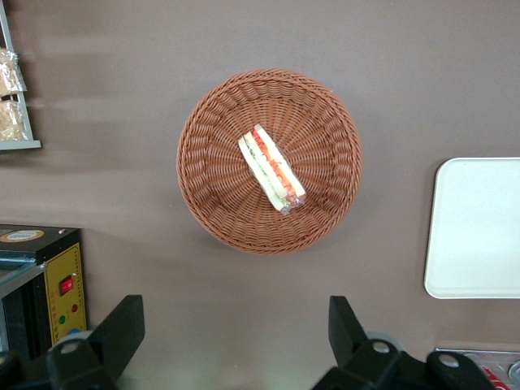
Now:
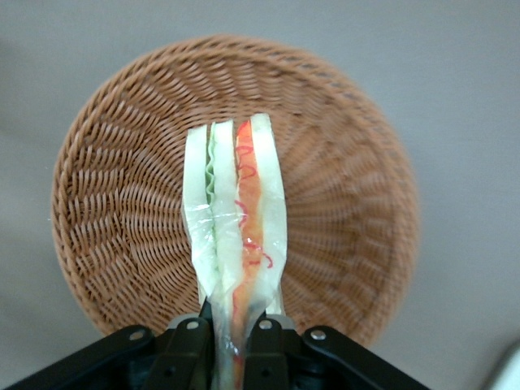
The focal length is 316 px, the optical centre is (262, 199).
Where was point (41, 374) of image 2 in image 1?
on the gripper
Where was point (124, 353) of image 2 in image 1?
on the gripper
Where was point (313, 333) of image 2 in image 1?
on the gripper
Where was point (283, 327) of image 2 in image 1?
on the gripper
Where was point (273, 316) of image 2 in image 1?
on the gripper
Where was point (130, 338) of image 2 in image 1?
on the gripper
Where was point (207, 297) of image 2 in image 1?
moved
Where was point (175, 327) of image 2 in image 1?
on the gripper
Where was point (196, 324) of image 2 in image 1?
on the gripper
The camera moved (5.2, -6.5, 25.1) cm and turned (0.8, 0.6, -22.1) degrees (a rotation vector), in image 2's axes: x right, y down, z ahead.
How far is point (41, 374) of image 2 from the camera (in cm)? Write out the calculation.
Match in image 1: it moves with the camera, so can't triangulate
Depth ~ 9.1 cm
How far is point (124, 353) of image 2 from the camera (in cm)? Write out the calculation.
Match in image 1: it moves with the camera, so can't triangulate
Depth ~ 10.0 cm
